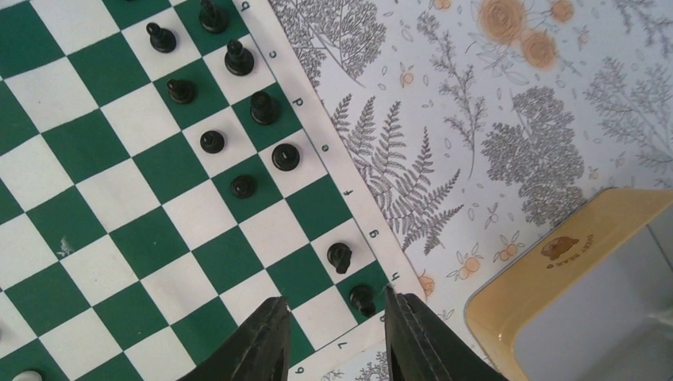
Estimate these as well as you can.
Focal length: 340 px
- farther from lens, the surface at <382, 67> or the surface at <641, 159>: surface at <641, 159>
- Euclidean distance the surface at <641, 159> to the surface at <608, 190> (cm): 4.6
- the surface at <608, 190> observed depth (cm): 28.8
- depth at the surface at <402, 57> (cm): 25.5
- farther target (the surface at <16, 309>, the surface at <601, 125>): surface at <601, 125>
